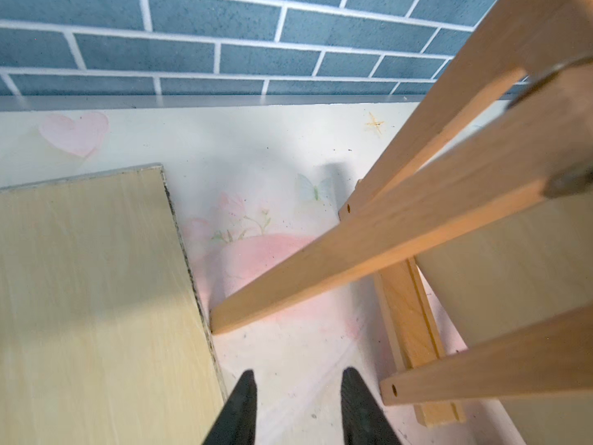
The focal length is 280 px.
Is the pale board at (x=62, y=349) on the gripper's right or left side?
left

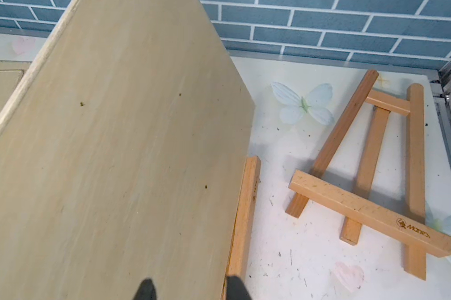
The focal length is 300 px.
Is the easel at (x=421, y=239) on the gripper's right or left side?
right

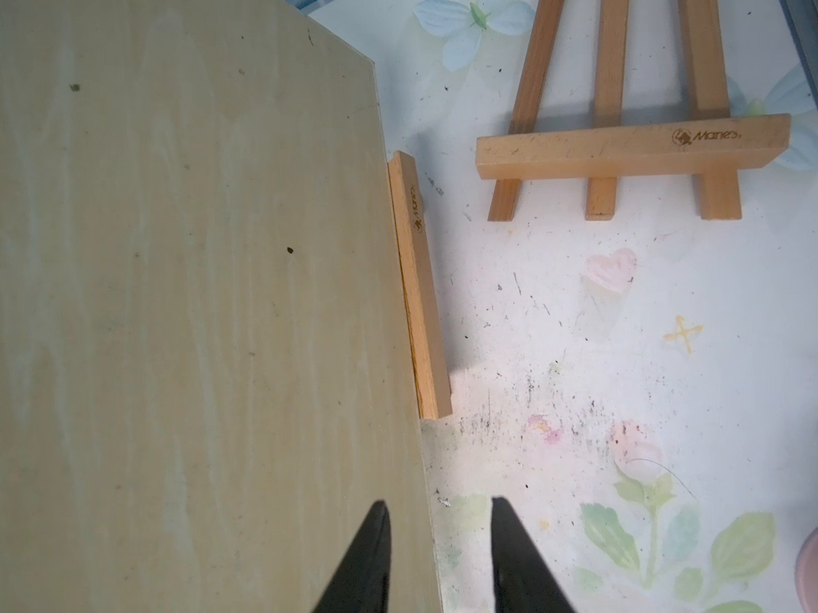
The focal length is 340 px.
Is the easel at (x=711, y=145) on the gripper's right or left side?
right

